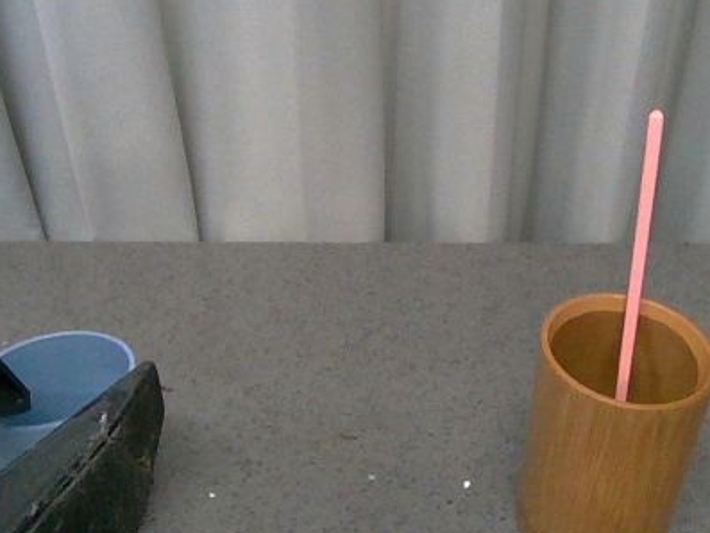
Query: If someone wants the gripper to touch the blue cup, which way, left or right, should they move it in the camera's view? Answer in JSON.
Result: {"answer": "left"}
Query: Would a gripper nudging the blue cup straight to the image's vertical midline push it right or left? Answer in JSON.
Result: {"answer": "right"}
